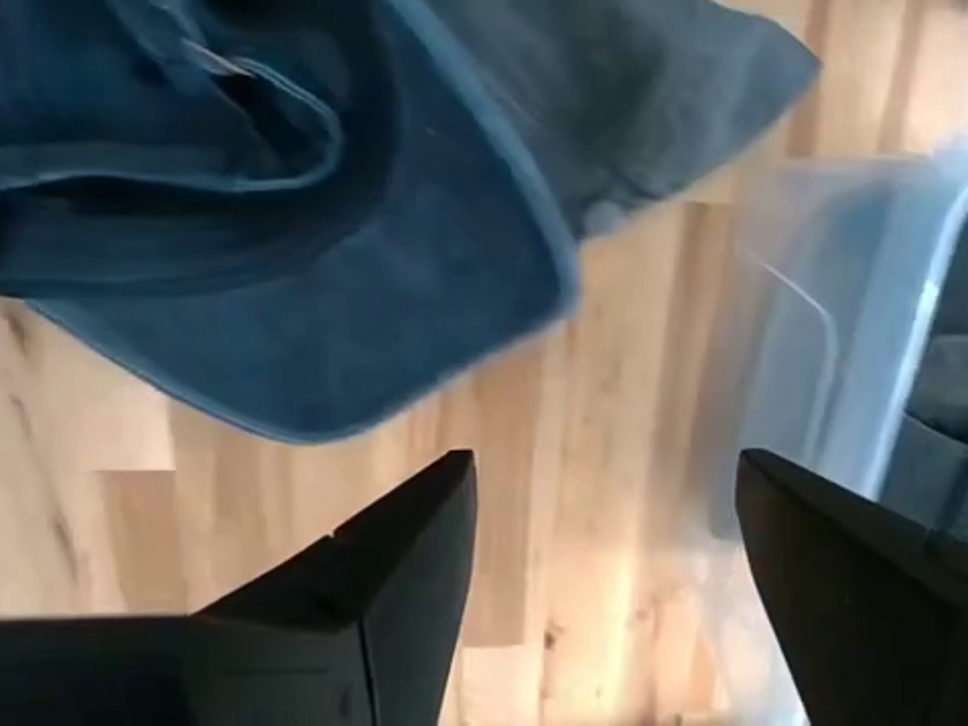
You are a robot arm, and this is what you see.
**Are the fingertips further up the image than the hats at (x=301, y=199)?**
no

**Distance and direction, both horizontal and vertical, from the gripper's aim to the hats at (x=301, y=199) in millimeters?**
left 99 mm, then up 28 mm

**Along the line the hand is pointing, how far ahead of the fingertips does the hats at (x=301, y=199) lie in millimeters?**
134 mm

